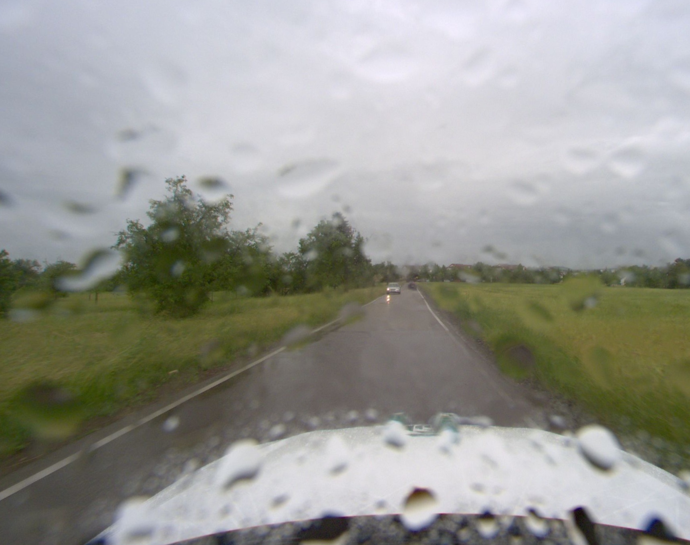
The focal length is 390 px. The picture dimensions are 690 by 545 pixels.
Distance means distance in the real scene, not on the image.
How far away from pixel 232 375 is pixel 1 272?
16.4m

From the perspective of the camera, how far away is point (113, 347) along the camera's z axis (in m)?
7.90

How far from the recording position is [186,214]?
15.4m

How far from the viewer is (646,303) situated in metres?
17.3

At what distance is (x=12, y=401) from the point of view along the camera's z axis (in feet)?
15.9

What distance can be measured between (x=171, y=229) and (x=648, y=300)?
22979 mm

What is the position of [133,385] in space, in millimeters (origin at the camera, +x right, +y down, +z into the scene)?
(-3015, 1646, 6387)

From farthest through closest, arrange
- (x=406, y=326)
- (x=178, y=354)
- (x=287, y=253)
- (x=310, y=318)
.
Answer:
1. (x=287, y=253)
2. (x=310, y=318)
3. (x=406, y=326)
4. (x=178, y=354)

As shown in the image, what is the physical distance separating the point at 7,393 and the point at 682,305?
22153 mm

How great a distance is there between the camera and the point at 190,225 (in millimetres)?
15695

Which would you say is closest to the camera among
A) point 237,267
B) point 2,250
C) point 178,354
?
point 178,354

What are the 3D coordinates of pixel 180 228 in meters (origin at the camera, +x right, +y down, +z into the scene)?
(-5.85, -1.62, 15.83)

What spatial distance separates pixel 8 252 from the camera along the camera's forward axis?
19035mm

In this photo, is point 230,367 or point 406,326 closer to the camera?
point 230,367

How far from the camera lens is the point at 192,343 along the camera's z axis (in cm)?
799

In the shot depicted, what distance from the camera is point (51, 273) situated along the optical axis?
182ft

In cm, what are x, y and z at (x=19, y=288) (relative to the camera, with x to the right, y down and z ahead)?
(-1346, 70, 1942)

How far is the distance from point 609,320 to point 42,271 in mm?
63044

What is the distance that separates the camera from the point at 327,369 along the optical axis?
7.39 metres

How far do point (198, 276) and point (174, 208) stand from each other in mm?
3395

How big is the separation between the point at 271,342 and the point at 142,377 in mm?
4423

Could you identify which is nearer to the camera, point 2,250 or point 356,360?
point 356,360
